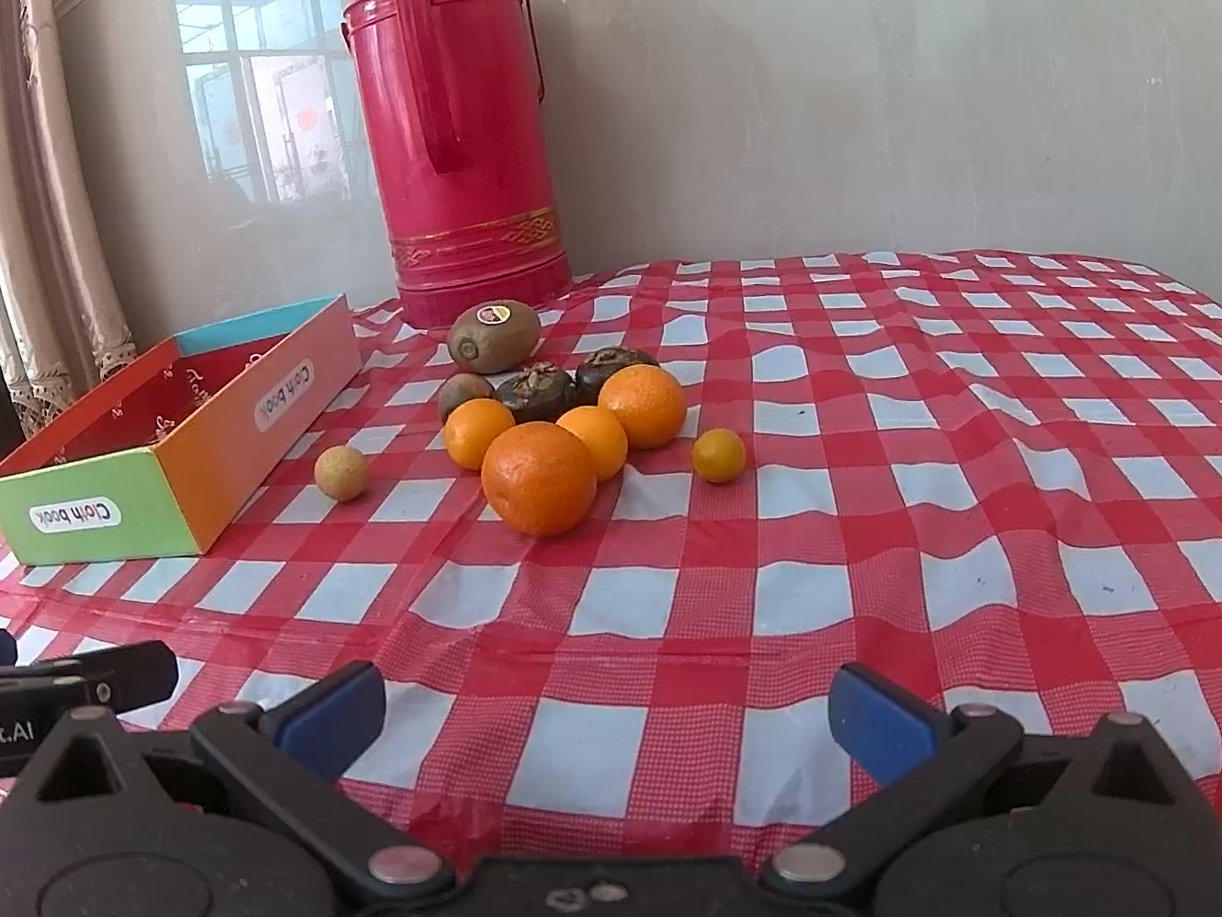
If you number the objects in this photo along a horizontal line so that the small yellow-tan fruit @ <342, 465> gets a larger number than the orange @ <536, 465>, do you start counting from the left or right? right
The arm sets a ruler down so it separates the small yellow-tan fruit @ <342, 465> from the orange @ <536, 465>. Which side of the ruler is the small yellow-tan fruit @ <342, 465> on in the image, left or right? left
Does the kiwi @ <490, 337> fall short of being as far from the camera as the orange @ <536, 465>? no
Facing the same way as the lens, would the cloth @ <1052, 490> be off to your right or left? right
